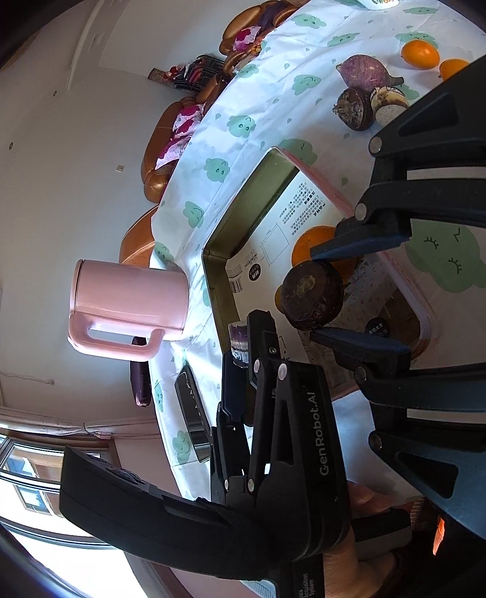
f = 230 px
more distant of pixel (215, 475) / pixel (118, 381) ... pixel (118, 381)
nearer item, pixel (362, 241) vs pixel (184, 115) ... pixel (362, 241)
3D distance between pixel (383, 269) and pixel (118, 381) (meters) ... 2.385
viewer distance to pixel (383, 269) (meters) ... 0.138
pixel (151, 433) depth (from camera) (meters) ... 1.617
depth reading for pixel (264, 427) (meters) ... 0.091
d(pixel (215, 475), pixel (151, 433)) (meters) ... 2.066
